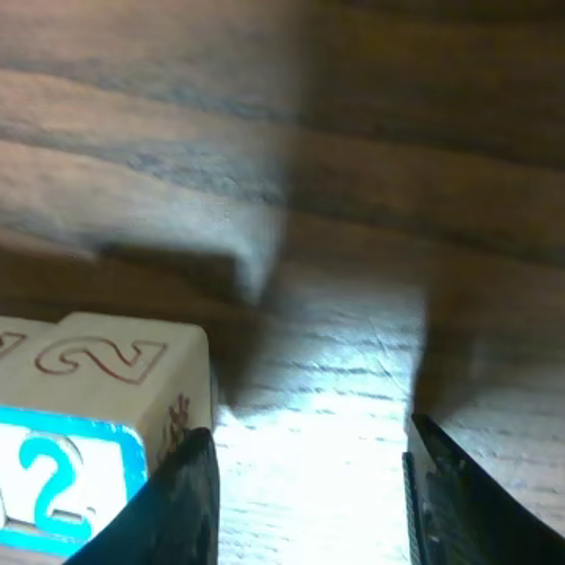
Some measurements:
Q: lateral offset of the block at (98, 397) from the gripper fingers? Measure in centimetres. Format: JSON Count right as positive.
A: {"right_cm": -3.0}
